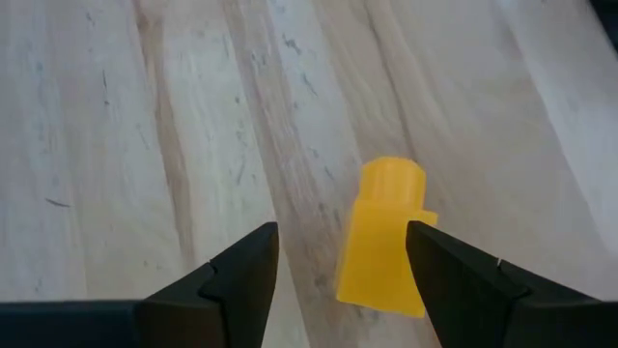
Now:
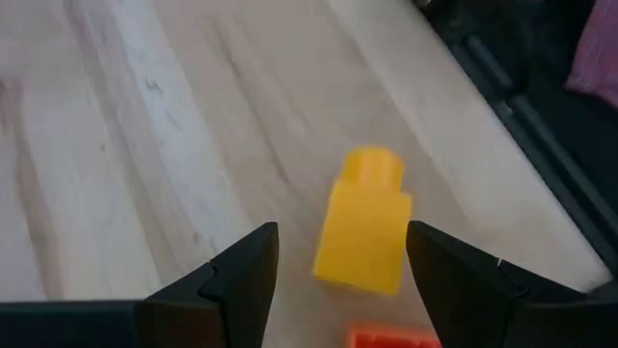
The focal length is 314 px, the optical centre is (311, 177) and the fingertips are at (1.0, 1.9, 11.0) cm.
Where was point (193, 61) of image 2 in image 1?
[334, 23]
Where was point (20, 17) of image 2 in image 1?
out of view
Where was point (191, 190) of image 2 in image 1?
[321, 158]
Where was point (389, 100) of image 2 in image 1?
[539, 100]
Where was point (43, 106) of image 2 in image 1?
[182, 47]
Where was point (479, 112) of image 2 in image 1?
out of view
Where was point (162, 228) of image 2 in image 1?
[289, 192]
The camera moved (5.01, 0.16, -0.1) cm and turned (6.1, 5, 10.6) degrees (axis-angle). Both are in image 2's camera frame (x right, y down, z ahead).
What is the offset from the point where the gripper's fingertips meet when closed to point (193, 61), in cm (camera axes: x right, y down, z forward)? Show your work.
Same point in image 1: (334, 23)
Lens distortion: small
Without the rotation = (334, 23) rotated by (-6.1, -5, -10.6) degrees = (282, 63)
Shift in x = 282 - 193 = 89 px
Pixels from centre = 282 - 311 = -29 px
Depth = (focal length * move right - pixels from centre * move ahead) / shift = (314 * 5.01 - (-29) * (-0.1)) / 89 = (1573.14 - 2.9) / 89 = 1570.24 / 89 = 17.6 cm
Right of the camera = (x - centre x) * depth / focal length = (193 - 311) * 17.6 / 314 = -6.6 cm
Down from the camera = (y - centre y) * depth / focal length = (61 - 177) * 17.6 / 314 = -6.5 cm
From the fingertips = (right, down, depth) - fingertips = (-6.6, -6.5, 17.6) - (1.0, 1.9, 11.0) = (-7.6, -8.4, 6.6) cm
If I closed now, would that point be between the fingertips? no
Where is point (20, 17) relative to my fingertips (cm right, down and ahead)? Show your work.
Same point in image 1: out of view, so can't triangulate
Depth ~ 18.1 cm
Right of the camera = (x - centre x) * depth / focal length = (20 - 311) * 18.1 / 314 = -16.8 cm
Down from the camera = (y - centre y) * depth / focal length = (17 - 177) * 18.1 / 314 = -9.2 cm
From the fingertips = (right, down, depth) - fingertips = (-16.8, -9.2, 18.1) - (1.0, 1.9, 11.0) = (-17.8, -11.1, 7.1) cm
If I closed now, would that point be between the fingertips? no
